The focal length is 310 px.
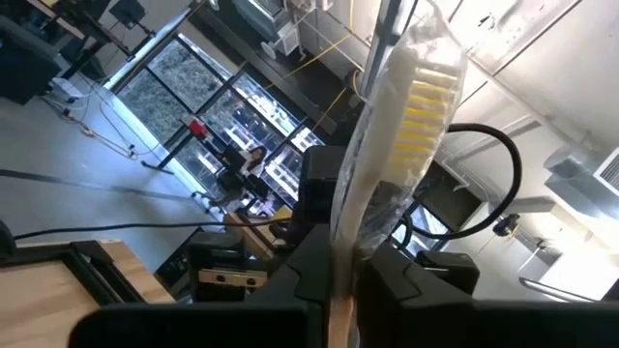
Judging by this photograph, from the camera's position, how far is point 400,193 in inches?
2.86

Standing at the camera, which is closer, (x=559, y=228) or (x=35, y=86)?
(x=35, y=86)

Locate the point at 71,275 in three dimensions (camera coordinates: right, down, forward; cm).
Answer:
(-41.5, 17.1, 53.5)

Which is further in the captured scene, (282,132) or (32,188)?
(282,132)

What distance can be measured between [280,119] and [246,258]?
4356 mm

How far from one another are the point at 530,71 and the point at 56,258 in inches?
120.70

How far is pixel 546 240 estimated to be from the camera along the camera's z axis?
3710 millimetres

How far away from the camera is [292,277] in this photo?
66mm

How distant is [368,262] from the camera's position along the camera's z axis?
0.250 feet

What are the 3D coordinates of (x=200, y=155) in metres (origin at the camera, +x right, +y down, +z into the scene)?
(-1.525, -0.300, 4.307)

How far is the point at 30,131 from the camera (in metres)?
2.606

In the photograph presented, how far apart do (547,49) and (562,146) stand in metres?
0.837

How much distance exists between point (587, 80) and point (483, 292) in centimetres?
257.8

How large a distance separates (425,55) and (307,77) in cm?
479.1

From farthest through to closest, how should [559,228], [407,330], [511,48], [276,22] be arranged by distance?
[276,22]
[559,228]
[511,48]
[407,330]

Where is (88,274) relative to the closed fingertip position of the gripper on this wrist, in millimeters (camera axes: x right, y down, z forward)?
(-406, 153, 440)

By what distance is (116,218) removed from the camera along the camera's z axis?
8.336ft

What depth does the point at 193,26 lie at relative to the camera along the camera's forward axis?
15.627 feet

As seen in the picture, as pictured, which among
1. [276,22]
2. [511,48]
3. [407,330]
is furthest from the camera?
[276,22]

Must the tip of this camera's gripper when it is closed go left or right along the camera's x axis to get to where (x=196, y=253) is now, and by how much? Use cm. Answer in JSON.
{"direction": "left", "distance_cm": 8.3}

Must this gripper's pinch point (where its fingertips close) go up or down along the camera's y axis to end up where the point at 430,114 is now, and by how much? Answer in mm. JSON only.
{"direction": "up", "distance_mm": 32}

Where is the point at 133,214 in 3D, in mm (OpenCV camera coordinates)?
(-1611, 337, 2825)

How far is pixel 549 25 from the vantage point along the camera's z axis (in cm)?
207.0

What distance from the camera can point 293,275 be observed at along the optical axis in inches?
2.64

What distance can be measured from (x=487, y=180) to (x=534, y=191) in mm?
565

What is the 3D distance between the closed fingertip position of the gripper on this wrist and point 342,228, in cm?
3.3

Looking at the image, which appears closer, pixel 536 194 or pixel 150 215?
pixel 150 215
